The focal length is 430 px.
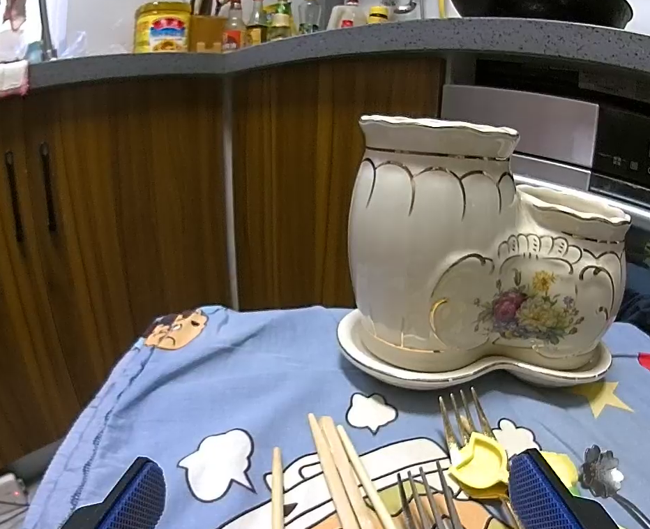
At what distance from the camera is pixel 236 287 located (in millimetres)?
944

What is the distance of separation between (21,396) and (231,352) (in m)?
0.63

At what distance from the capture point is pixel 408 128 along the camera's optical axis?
0.616 ft

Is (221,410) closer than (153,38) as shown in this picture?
Yes

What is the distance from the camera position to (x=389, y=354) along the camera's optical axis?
0.764 ft

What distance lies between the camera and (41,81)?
520mm

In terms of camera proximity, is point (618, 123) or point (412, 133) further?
point (618, 123)

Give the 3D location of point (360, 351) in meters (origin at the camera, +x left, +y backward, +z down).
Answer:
(-0.021, -0.243, 0.050)

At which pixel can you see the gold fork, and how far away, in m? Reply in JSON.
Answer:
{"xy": [466, 419], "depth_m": 0.214}

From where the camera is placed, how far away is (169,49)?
101.8 cm

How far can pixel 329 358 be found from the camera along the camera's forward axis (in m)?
0.26

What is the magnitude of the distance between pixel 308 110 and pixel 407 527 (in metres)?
0.64

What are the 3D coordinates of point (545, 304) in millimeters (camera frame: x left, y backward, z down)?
(-118, -208, 18)

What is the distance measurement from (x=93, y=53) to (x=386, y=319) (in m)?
1.20

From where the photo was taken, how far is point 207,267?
0.88 metres

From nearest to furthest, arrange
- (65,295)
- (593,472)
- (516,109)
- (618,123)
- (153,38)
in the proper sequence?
(593,472), (618,123), (516,109), (65,295), (153,38)

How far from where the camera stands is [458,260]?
194 millimetres

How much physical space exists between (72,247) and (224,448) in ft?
2.04
